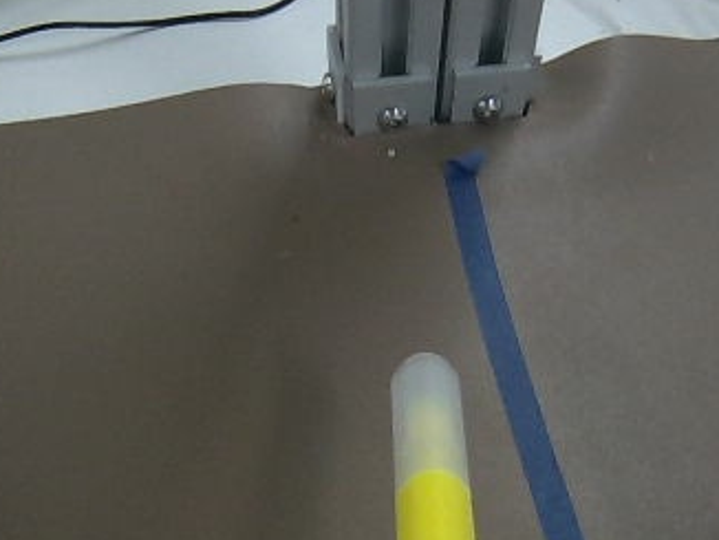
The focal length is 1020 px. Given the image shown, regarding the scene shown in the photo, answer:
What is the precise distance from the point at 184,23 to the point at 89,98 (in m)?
0.072

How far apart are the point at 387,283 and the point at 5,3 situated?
36.0cm

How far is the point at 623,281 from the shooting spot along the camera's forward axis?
1.053ft

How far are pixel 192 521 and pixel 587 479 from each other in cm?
10.8

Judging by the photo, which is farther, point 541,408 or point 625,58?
point 625,58

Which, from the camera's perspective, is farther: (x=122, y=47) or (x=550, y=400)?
(x=122, y=47)

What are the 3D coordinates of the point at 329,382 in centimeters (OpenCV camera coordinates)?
(-0.9, 3.3, 29.6)

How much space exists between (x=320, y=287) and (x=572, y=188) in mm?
93

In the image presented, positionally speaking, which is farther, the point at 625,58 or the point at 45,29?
the point at 45,29

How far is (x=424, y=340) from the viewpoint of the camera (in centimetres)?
30.5

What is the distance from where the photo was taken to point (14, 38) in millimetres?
561

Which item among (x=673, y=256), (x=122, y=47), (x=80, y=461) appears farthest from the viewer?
(x=122, y=47)

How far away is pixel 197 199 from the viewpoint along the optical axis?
342 mm

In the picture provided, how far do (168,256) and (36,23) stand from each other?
296mm

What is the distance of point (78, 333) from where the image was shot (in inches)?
12.11

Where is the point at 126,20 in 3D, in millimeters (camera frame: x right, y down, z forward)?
(-125, -133, 571)

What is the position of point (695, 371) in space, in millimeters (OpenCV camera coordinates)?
(99, 30, 299)

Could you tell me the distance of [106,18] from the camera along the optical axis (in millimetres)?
571

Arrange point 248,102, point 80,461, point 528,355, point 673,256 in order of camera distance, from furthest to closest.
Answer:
point 248,102 > point 673,256 > point 528,355 > point 80,461

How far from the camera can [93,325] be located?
12.18 inches

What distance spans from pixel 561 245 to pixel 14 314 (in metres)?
0.171

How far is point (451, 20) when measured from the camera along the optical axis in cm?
32.6

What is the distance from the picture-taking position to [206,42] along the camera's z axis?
0.560 metres
